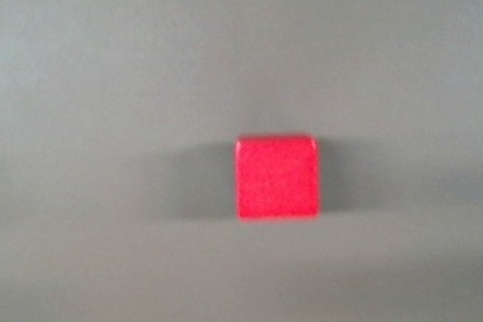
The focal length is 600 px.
1. Tell me the width of the red block near (277,169) in the real world. I need it in inches. Number only.
2.1
2. How far from the camera would you say the red block near (277,169) is? I need it in inches. Number only.
15.7
